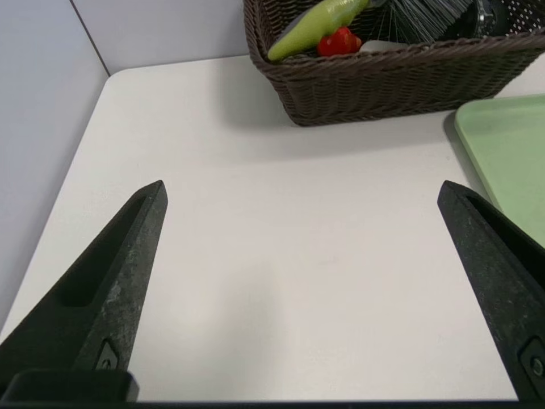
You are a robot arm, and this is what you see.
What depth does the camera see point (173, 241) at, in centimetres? approx. 33.9 centimetres
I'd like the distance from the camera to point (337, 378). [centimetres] approx. 25.6 centimetres
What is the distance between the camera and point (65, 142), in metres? approx. 0.428 metres
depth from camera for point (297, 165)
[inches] approx. 15.0 inches
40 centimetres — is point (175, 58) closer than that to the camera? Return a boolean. false
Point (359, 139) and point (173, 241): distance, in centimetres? approx. 21.9 centimetres
